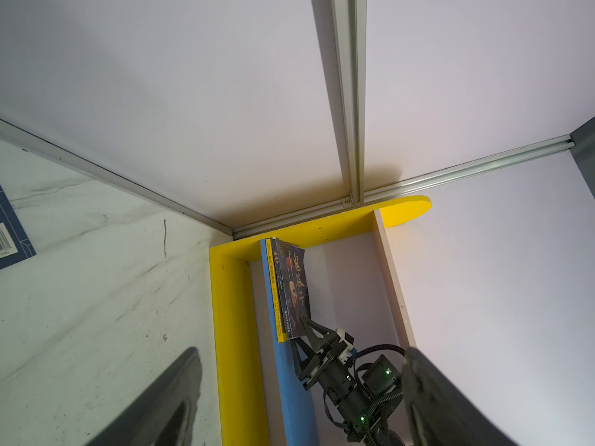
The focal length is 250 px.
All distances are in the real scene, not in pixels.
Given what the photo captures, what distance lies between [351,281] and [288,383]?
0.294 metres

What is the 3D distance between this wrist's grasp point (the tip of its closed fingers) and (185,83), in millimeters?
315

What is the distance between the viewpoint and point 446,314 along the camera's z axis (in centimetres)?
63.2

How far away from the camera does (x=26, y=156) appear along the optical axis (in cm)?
29.6

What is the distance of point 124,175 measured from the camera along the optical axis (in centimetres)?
43.9

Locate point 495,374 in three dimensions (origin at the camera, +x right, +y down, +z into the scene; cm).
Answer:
(46.7, 33.3, 58.2)

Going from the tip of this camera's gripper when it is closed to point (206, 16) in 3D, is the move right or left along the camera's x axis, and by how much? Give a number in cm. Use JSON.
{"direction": "left", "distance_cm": 8.6}

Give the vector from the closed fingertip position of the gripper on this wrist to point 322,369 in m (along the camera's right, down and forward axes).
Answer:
(0.047, 0.211, 0.385)

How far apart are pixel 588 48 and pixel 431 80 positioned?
24.2 centimetres

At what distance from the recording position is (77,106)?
11.88 inches

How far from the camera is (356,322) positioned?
26.85 inches

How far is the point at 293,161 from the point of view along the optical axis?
0.498 m

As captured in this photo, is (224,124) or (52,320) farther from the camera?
(224,124)

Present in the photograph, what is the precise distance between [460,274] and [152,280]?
27.59 inches

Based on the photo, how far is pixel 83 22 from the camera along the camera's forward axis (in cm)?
22.4

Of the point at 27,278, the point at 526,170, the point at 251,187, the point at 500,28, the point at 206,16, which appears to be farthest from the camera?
the point at 526,170

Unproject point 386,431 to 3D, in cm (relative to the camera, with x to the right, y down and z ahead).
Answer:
(14.8, 32.2, 41.3)

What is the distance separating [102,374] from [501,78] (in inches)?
26.95

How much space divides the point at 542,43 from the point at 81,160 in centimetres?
66.7

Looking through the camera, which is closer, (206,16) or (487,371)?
(206,16)

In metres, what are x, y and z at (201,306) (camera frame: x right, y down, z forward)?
(-0.203, 0.165, 0.542)

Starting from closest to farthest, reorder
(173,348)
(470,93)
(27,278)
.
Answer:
(27,278)
(470,93)
(173,348)

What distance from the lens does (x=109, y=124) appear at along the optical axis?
335 millimetres

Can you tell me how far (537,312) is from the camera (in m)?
0.584

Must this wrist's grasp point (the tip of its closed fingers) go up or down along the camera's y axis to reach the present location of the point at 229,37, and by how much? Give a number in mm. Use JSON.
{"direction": "up", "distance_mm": 227}

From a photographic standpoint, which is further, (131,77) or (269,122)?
(269,122)

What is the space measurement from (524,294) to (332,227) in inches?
19.49
